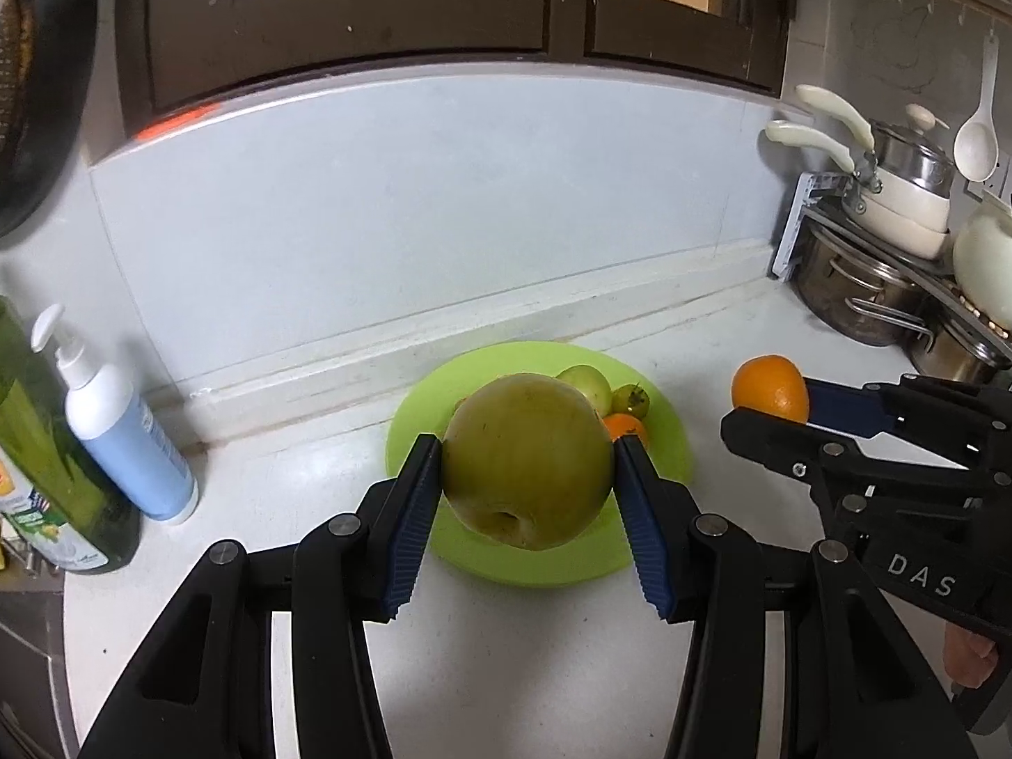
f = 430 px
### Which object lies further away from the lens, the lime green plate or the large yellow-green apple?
That's the lime green plate.

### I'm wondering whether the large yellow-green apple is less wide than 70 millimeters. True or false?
true

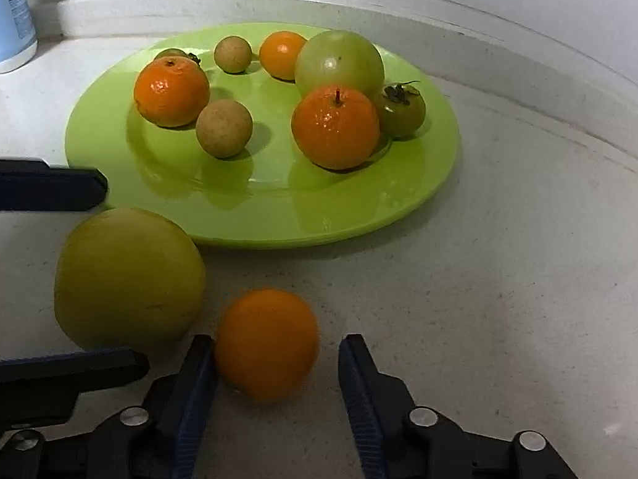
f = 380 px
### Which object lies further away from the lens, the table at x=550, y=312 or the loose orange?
That's the table.

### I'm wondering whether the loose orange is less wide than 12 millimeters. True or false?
false

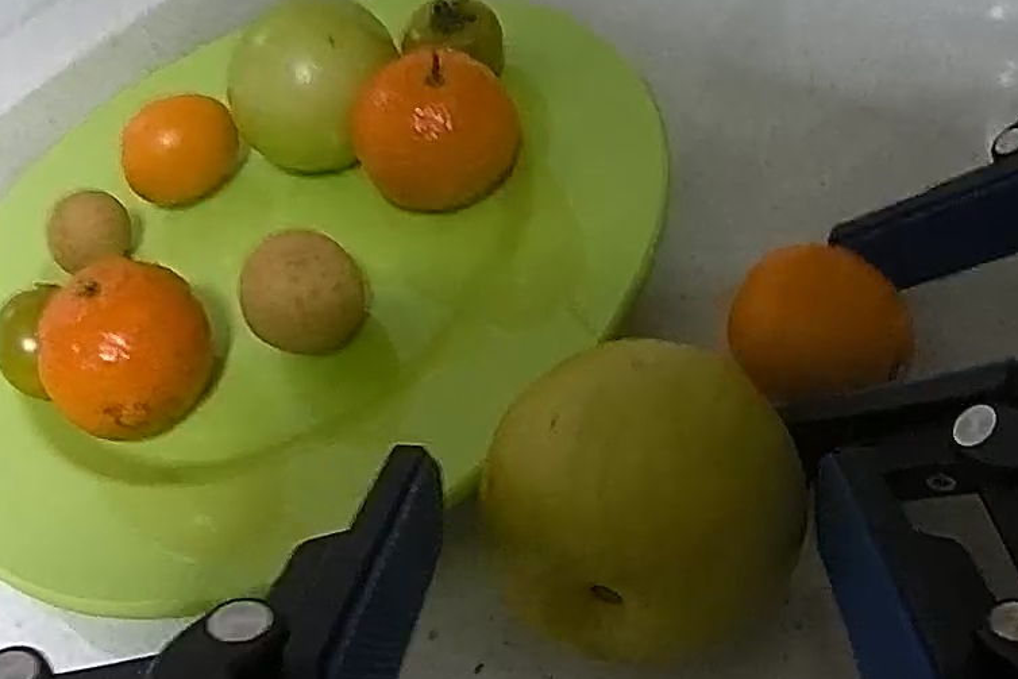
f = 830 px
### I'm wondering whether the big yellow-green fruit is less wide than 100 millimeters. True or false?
true

